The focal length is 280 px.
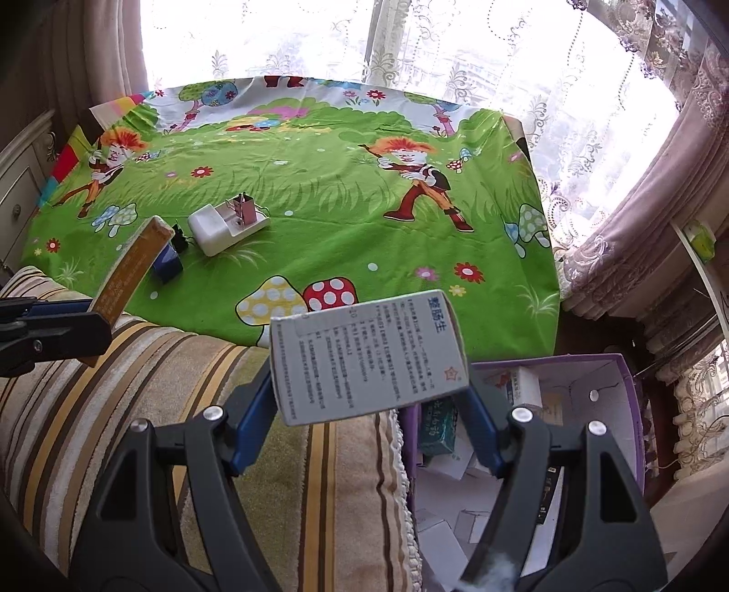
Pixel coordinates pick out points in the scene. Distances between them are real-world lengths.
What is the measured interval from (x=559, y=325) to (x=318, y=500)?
124.7cm

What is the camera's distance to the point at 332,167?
1.271 ft

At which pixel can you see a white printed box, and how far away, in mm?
(364, 360), 93 mm

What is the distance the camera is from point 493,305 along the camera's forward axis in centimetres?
27.3

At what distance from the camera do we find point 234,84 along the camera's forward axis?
51.6 cm

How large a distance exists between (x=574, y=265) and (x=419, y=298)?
1.120 m

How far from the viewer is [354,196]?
0.349 metres

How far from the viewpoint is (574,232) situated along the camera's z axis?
0.903m

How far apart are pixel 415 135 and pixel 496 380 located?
47.1 cm

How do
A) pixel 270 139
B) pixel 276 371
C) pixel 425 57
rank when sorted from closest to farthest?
pixel 276 371 → pixel 270 139 → pixel 425 57

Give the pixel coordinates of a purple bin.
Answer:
(628,378)

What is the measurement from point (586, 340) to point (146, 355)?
1434mm

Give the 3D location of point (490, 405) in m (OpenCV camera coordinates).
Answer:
(0.040, 0.040, 0.079)

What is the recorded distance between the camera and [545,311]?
0.276m

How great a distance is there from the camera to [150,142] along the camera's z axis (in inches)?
16.35

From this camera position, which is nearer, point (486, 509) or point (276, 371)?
point (276, 371)

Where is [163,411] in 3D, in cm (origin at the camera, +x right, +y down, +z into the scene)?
(-10.7, 6.7, 10.5)

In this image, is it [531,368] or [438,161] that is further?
[438,161]

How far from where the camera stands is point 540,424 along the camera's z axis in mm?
65
